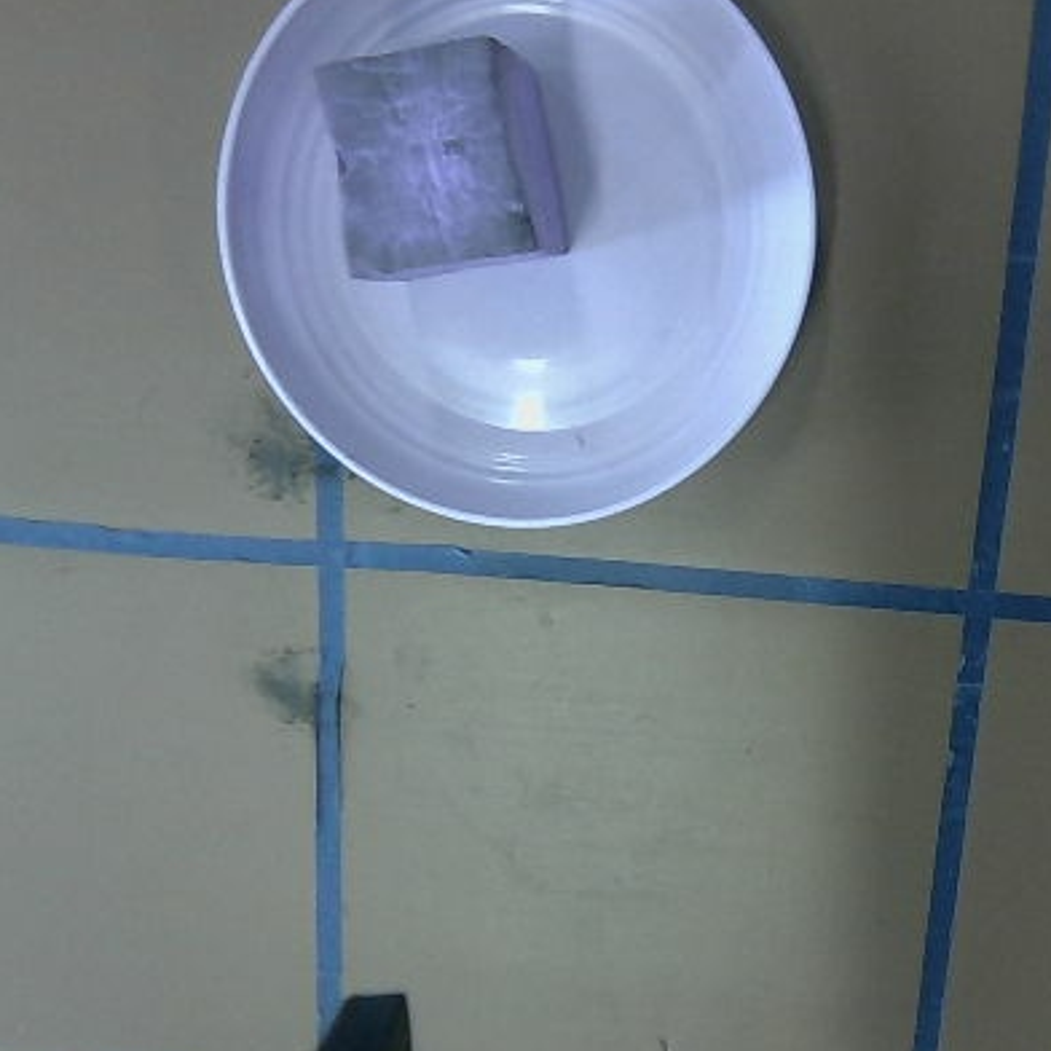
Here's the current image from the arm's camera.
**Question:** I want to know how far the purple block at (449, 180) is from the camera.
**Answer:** About 370 mm.

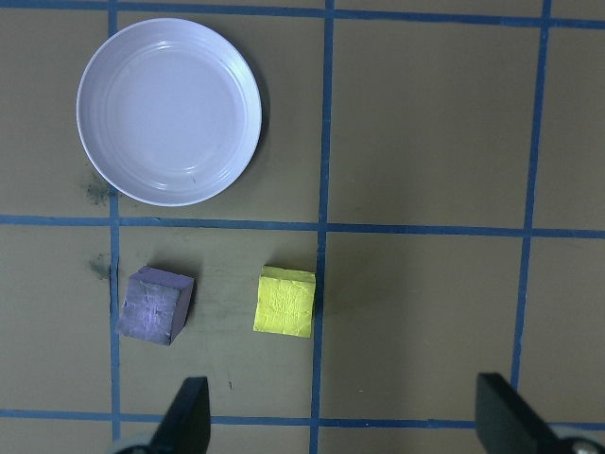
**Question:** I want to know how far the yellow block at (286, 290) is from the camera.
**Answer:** About 457 mm.

